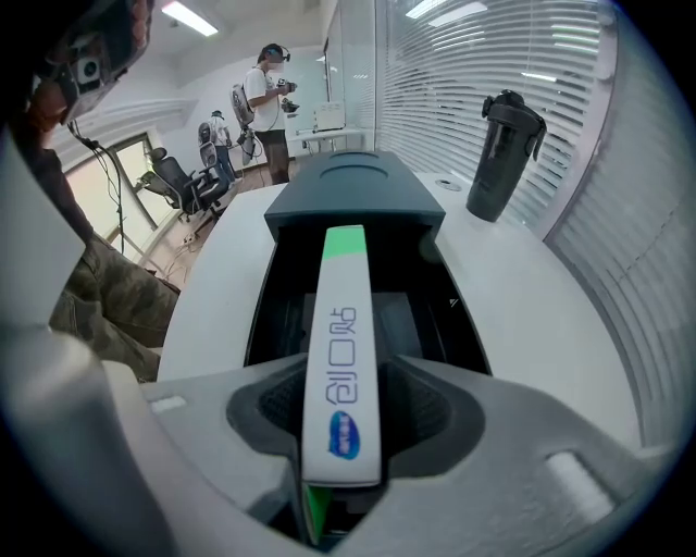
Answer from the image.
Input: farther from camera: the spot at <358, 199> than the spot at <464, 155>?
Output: no
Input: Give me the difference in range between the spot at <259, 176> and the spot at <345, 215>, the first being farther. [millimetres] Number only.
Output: 3136
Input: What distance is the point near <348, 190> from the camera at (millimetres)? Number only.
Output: 149
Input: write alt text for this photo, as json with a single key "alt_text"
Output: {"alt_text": "a gripper holds a slim white and green box over an open dark container on a white desk, with a black bottle by the window blinds and people in the background"}
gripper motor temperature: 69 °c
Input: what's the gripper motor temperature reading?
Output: the gripper motor is reading 69 °c.
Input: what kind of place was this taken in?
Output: an office or lab room
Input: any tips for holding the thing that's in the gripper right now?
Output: grip it gently by its sides so the thin box doesn't get crushed.
